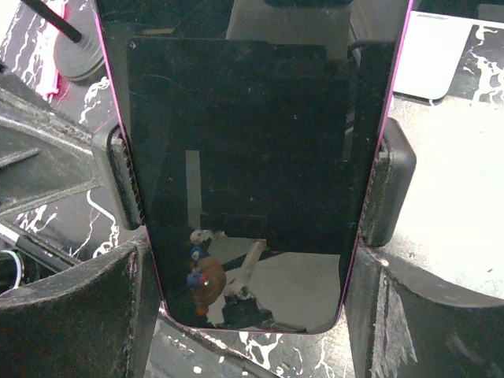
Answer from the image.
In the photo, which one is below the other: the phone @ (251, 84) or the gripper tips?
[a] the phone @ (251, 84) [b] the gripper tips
[b]
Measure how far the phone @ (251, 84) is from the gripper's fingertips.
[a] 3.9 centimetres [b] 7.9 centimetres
[b]
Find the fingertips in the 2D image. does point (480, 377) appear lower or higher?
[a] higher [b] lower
[b]
